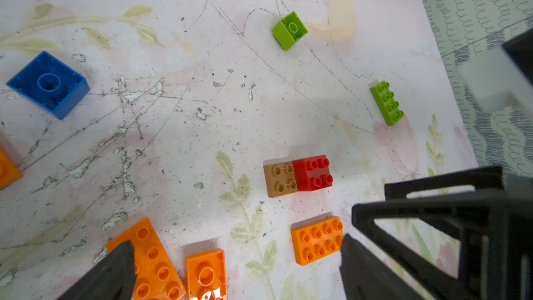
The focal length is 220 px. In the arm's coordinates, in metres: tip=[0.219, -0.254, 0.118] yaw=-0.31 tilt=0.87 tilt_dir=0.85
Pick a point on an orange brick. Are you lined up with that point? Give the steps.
Orange brick: at (158, 288)
Going straight down, the gripper lands at: (186, 229)
Offset right in the image ≈ -0.021 m
Offset up in the image ≈ -0.036 m
Image right, in the arm's axes = (cos(yaw), sin(yaw)) = (cos(-0.31), sin(-0.31)) = (0.952, -0.305)
Image up, in the arm's axes = (-sin(yaw), cos(yaw)) = (0.305, 0.952)
Move = offset right × image right + offset up × image up = -0.021 × (0.952, -0.305) + (-0.036) × (0.305, 0.952) = (-0.031, -0.028) m
New position = tip + move = (0.219, -0.254) + (-0.031, -0.028) = (0.188, -0.282) m
Length of the move = √((-0.031)² + (-0.028)²) = 0.042 m
Lined up (within 0.02 m)? 0.042 ≥ 0.02, so no
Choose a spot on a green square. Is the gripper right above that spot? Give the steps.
Green square: at (289, 31)
Going straight down, the gripper lands at: (186, 229)
Offset right in the image ≈ 0.105 m
Offset up in the image ≈ 0.212 m
Image right, in the arm's axes = (cos(yaw), sin(yaw)) = (cos(-0.31), sin(-0.31)) = (0.952, -0.305)
Image up, in the arm's axes = (-sin(yaw), cos(yaw)) = (0.305, 0.952)
Move = offset right × image right + offset up × image up = 0.105 × (0.952, -0.305) + 0.212 × (0.305, 0.952) = (0.165, 0.170) m
New position = tip + move = (0.219, -0.254) + (0.165, 0.170) = (0.384, -0.084) m
Length of the move = √(0.165² + 0.170²) = 0.237 m
Lined up (within 0.02 m)? 0.237 ≥ 0.02, so no
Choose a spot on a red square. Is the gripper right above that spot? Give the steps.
Red square: at (312, 177)
Going straight down, the gripper lands at: (186, 229)
Offset right in the image ≈ 0.120 m
Offset up in the image ≈ 0.045 m
Image right, in the arm's axes = (cos(yaw), sin(yaw)) = (cos(-0.31), sin(-0.31)) = (0.952, -0.305)
Image up, in the arm's axes = (-sin(yaw), cos(yaw)) = (0.305, 0.952)
Move = offset right × image right + offset up × image up = 0.120 × (0.952, -0.305) + 0.045 × (0.305, 0.952) = (0.128, 0.006) m
New position = tip + move = (0.219, -0.254) + (0.128, 0.006) = (0.347, -0.248) m
Length of the move = √(0.128² + 0.006²) = 0.128 m
Lined up (within 0.02 m)? 0.128 ≥ 0.02, so no
